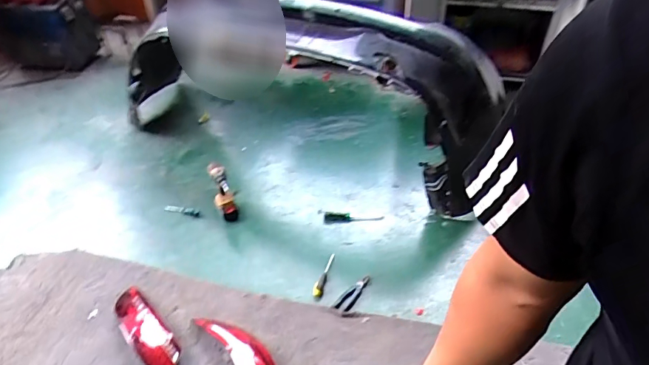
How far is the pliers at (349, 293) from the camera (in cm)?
171.0
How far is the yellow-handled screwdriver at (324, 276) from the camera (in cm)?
178.2
